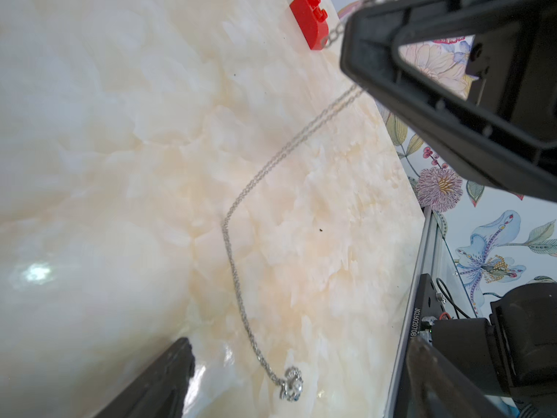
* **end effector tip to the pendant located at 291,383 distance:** 5.2 centimeters
